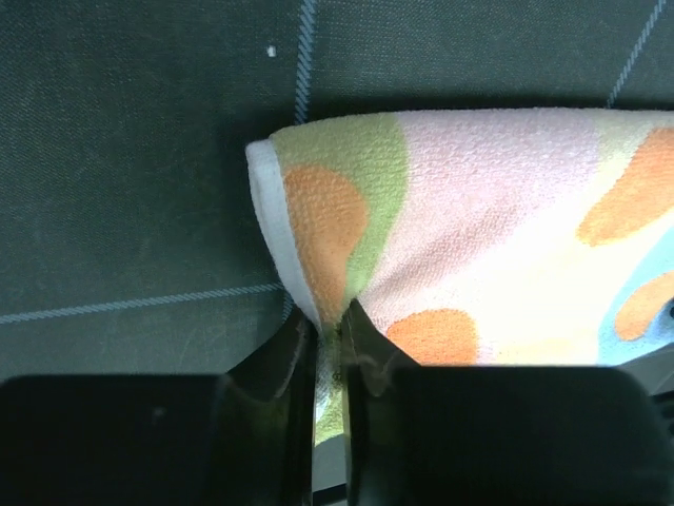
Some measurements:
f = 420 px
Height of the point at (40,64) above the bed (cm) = 0.0
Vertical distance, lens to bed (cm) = 10.4
